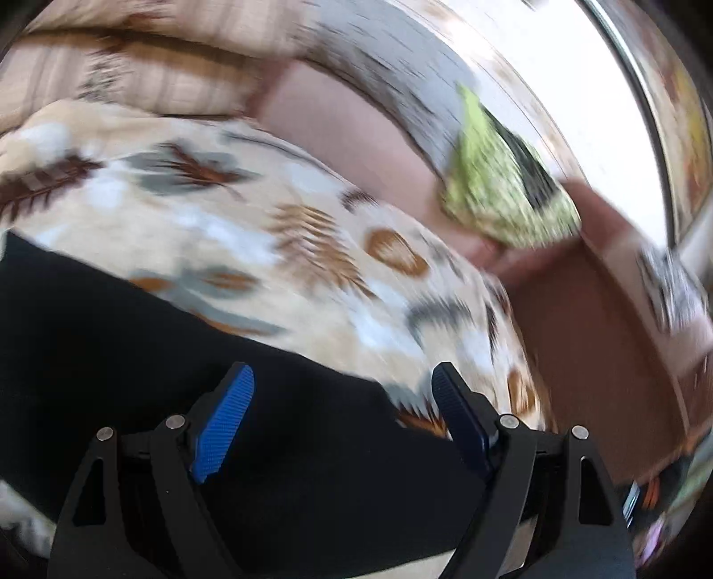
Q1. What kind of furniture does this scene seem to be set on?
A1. A sofa with cushions

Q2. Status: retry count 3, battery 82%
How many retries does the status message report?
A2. The status message reports 3 retries.

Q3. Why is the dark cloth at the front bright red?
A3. It isn't red; it's black.

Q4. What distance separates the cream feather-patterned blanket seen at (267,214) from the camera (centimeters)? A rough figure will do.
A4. Approx. 28 cm

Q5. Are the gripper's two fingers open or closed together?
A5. The two fingers are open, with a wide gap between them.

